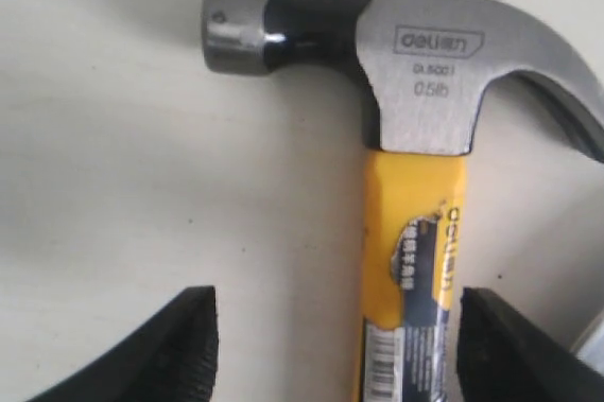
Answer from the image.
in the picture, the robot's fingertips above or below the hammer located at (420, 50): Below.
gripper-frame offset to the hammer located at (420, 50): 1.7 cm to the right / 5.9 cm up / 1.8 cm forward.
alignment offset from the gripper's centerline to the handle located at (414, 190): 1.7 cm to the right / 2.6 cm up.
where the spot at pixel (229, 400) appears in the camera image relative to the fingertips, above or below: Below.
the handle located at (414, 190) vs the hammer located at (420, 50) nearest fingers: The handle.
